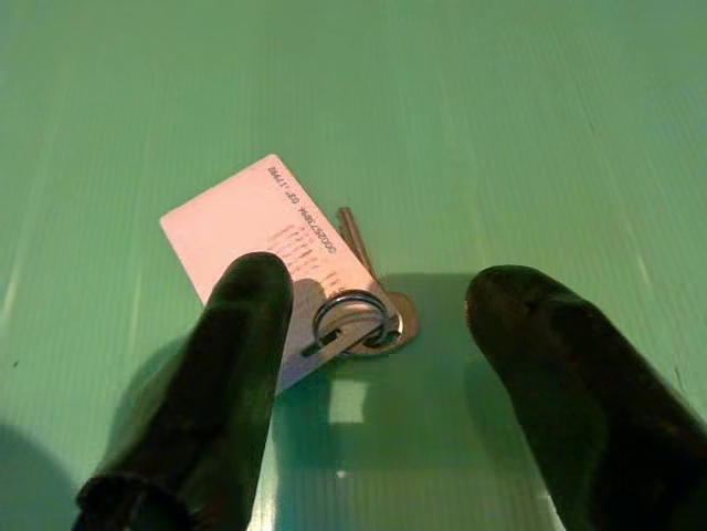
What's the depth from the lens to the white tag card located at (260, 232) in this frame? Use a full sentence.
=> The camera sees the white tag card located at (260, 232) at a depth of 5.7 in.
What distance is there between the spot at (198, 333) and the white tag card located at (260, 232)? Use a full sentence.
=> The distance of the spot at (198, 333) from the white tag card located at (260, 232) is about 3.0 in.
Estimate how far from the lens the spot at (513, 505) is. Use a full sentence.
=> Judging by eye, the spot at (513, 505) is 4.3 in from the camera.
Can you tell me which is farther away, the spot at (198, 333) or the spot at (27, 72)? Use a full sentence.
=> Between the spot at (198, 333) and the spot at (27, 72), the greater distance from the camera belongs to the spot at (27, 72).
